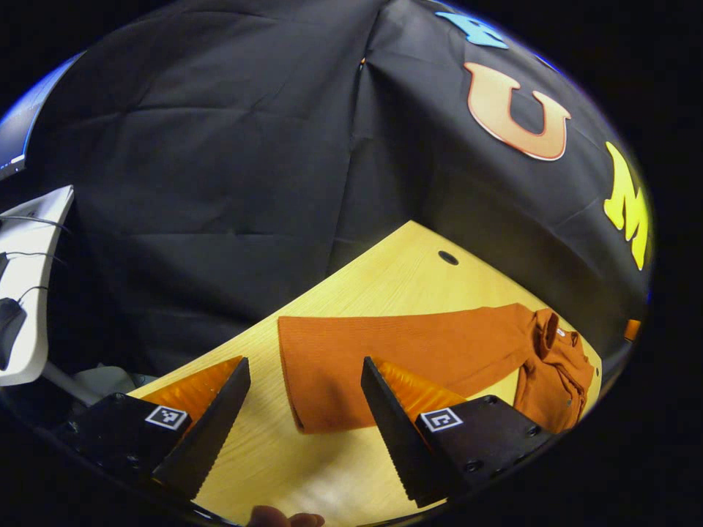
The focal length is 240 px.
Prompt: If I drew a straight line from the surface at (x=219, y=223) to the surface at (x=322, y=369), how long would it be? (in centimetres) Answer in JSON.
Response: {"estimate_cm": 47.6}

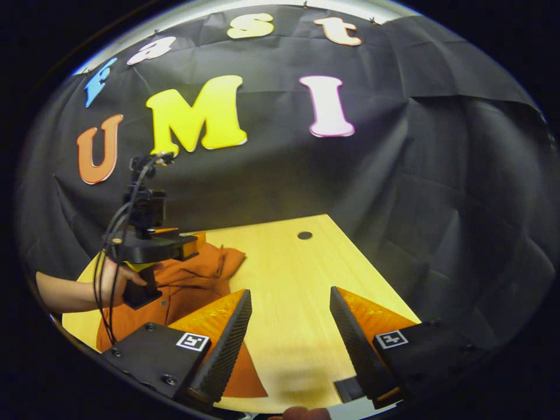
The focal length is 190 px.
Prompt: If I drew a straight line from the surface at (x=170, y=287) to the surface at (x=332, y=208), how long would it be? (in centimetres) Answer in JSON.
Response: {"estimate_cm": 70.5}

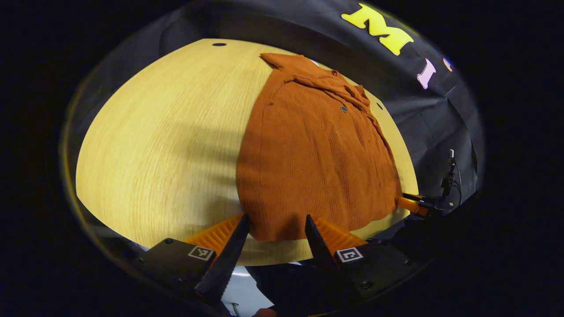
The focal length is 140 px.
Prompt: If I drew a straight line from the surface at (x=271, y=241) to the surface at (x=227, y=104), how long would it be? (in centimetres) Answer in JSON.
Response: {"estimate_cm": 20.8}

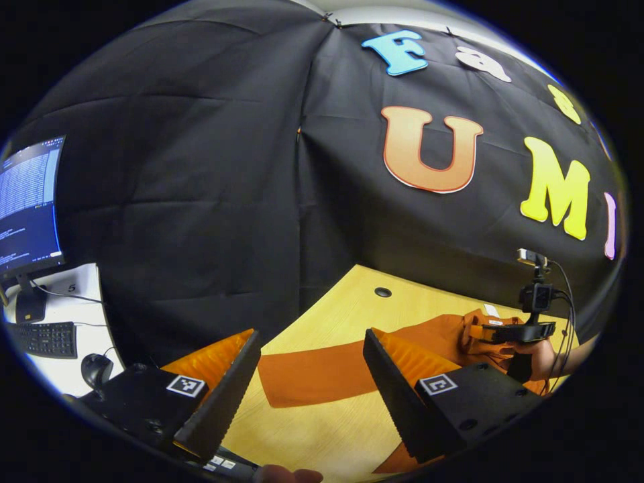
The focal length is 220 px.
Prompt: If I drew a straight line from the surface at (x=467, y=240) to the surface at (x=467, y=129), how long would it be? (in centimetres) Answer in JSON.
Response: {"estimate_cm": 36.8}

